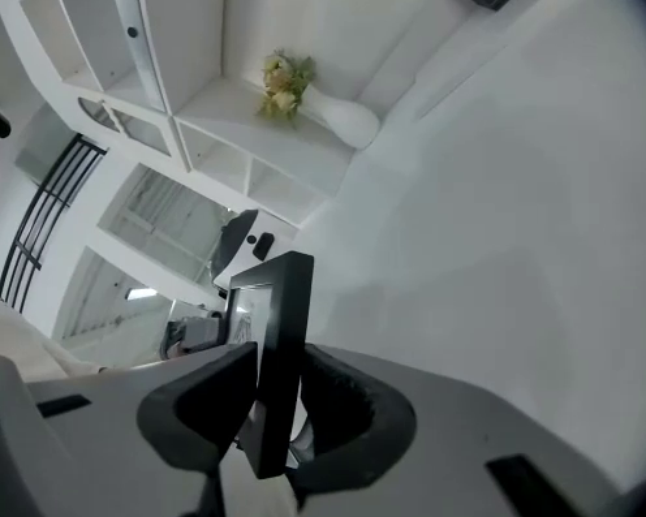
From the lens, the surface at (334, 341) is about 223 mm away.
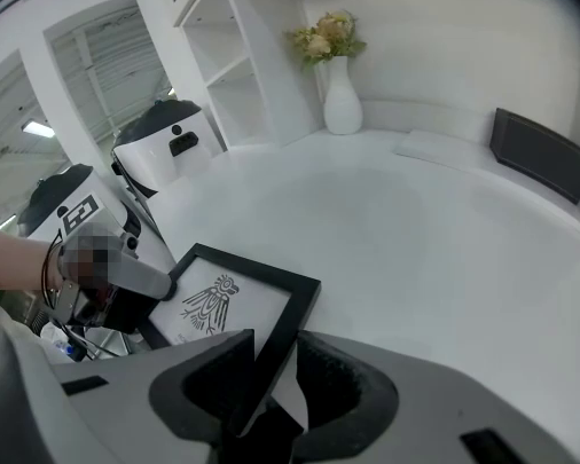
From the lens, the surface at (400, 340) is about 97 mm away.
